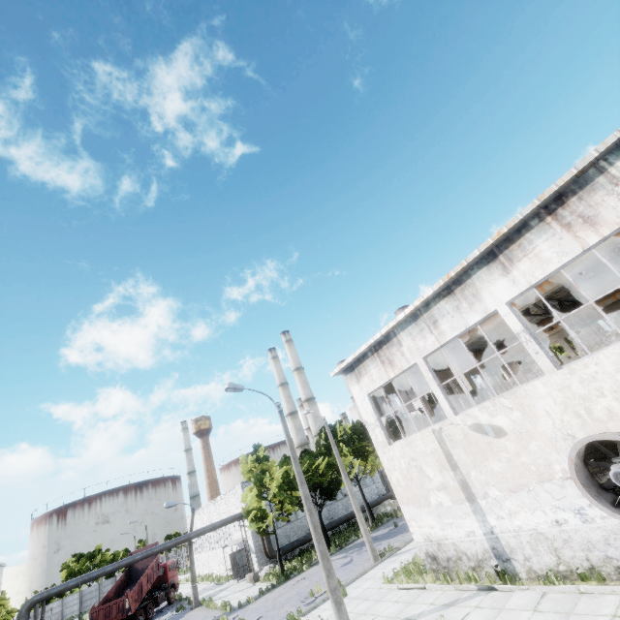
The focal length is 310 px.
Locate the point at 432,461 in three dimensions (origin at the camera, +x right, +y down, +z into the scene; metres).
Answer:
(5.25, 6.49, 13.27)

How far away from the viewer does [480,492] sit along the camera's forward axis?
1166 centimetres

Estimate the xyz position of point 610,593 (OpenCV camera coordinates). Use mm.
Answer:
(7997, 7534, 8242)

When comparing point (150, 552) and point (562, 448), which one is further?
point (150, 552)

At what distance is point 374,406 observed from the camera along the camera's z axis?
16.2 m

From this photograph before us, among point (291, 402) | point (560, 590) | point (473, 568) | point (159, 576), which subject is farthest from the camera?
point (291, 402)

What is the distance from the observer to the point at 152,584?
32.4 metres

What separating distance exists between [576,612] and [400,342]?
31.2ft

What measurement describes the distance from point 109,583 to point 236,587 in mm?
59254

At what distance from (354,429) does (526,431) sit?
25.0m

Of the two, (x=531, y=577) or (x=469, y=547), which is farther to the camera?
(x=469, y=547)

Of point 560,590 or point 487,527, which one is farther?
point 487,527

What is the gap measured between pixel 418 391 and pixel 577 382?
35.5 feet

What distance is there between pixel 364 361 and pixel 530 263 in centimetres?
875

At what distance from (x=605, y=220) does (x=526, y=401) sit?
5978 millimetres

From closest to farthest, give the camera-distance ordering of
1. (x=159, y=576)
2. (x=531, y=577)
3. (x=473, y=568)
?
(x=531, y=577), (x=473, y=568), (x=159, y=576)

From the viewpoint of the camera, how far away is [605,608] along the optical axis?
25.6 ft

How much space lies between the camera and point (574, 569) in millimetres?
9398

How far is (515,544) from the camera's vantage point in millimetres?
10688

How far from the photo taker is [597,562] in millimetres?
8984

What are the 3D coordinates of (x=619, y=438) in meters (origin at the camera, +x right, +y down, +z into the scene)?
(8.10, 3.36, 8.12)

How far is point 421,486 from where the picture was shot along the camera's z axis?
13.7 metres

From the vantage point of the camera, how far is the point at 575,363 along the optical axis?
9391 millimetres
